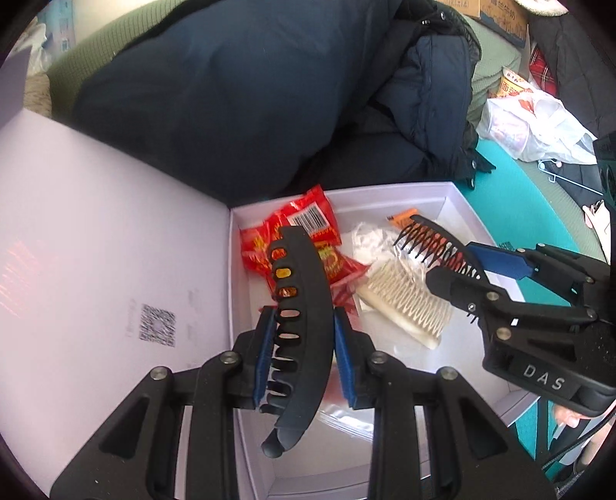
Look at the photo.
As the crow flies, the surface at (346, 369) to the surface at (407, 104) is nine inches.
In the real scene, the surface at (186, 245) and the surface at (282, 404) are separated by four inches, point to point.
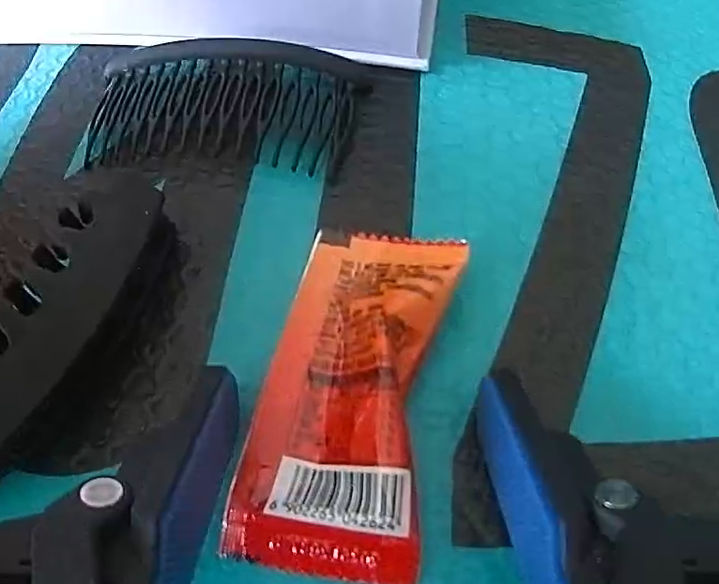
As the crow flies, the surface at (586, 238) to the surface at (344, 22) is four inches.
In the real scene, the surface at (687, 348) and the surface at (196, 23) are separated by seven inches, point to point.
